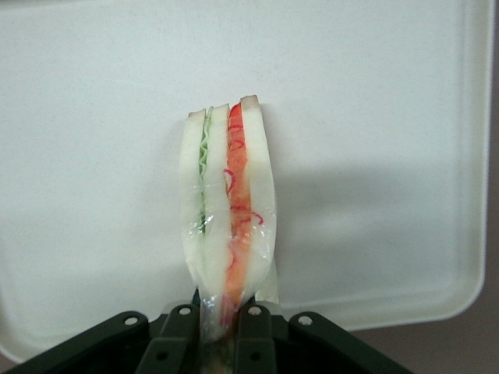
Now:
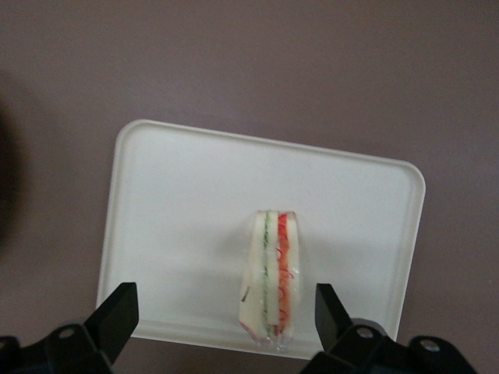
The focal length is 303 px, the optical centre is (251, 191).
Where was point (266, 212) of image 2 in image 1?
[203, 112]
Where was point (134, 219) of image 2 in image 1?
out of view
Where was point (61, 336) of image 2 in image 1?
on the gripper
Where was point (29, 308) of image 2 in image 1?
out of view
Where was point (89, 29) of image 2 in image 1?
out of view
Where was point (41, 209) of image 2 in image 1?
out of view
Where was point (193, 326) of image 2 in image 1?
hidden
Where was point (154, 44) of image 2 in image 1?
out of view
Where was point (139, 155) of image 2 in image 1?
out of view
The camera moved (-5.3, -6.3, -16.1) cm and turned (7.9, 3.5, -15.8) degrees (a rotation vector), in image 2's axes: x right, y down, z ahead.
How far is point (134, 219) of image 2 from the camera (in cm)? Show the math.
In image 1: out of view, so can't triangulate
Estimated depth ≈ 37.0 cm
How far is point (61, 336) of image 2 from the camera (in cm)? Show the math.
In image 1: it moves with the camera, so can't triangulate
Estimated depth ≈ 10.2 cm
